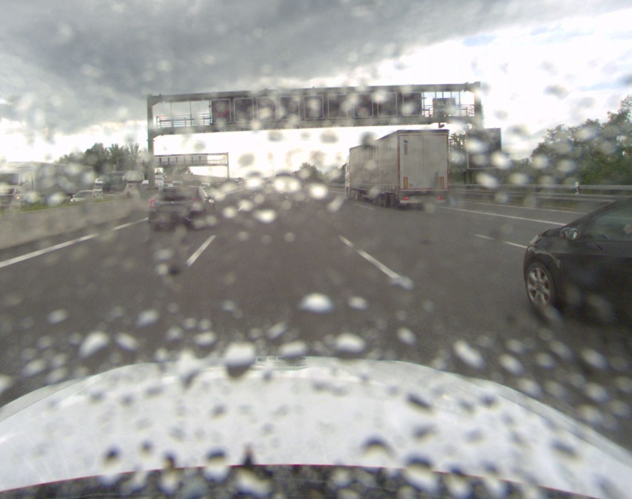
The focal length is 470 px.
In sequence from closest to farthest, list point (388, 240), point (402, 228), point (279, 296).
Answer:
point (279, 296) < point (388, 240) < point (402, 228)

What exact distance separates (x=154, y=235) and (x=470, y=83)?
30489mm

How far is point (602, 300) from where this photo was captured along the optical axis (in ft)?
15.8

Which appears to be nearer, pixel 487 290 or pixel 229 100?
pixel 487 290

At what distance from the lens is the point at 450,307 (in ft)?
19.3

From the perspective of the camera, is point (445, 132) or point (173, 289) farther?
point (445, 132)

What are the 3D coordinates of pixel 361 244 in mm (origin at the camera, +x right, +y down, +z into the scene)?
(1010, -142, 11560)

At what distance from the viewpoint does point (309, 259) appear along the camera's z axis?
960cm

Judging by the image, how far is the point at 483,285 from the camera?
723 centimetres

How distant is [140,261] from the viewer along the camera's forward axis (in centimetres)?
890

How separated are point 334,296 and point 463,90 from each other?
3447 cm

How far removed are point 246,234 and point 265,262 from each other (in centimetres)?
480

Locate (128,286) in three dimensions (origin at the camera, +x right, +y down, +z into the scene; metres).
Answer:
(-2.85, 0.55, 7.00)

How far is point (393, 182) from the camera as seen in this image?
25.2m

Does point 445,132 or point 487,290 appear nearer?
point 487,290

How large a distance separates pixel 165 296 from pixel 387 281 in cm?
331

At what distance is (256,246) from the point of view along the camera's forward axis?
11.2 metres

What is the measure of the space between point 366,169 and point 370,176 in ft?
3.77

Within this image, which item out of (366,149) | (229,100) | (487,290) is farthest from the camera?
(229,100)

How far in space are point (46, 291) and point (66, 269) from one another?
179cm

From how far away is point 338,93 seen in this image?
3548 centimetres

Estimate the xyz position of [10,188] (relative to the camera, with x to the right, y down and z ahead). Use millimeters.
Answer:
(-25340, -4842, 36174)

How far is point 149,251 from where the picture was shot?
412 inches
